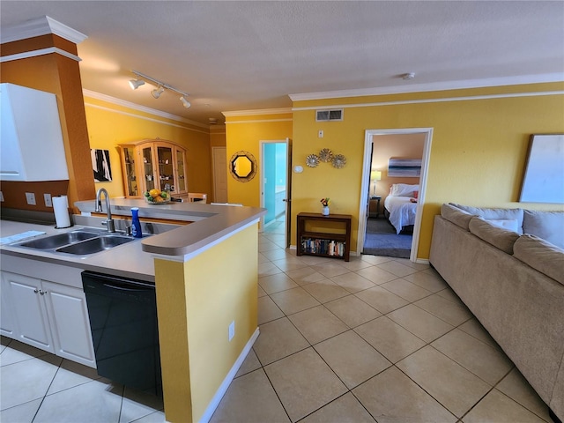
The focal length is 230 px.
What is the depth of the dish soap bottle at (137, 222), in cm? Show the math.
Endpoints: (134, 207), (137, 238)
Real span ≈ 24.2 cm
Apparent span = √((137 - 134)² + (238 - 207)²) = 31 px
Distance = focal length × real span / apparent span = 230 × 24.2 / 31 = 179.5 cm
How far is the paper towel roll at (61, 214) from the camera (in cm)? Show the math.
Endpoints: (59, 195), (63, 228)
Real span ≈ 28.7 cm
Apparent span = √((63 - 59)² + (228 - 195)²) = 33 px
Distance = focal length × real span / apparent span = 230 × 28.7 / 33 = 200.0 cm
